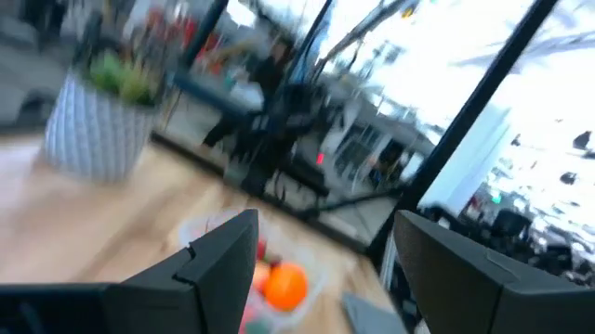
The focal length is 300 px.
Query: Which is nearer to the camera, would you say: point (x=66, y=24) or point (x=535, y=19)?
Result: point (x=535, y=19)
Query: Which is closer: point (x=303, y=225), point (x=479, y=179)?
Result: point (x=303, y=225)
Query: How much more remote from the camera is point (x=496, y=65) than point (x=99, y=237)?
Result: roughly 358 millimeters
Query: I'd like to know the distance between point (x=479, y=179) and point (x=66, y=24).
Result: roughly 4885 millimeters
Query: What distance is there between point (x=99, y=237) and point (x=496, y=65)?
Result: roughly 804 millimeters
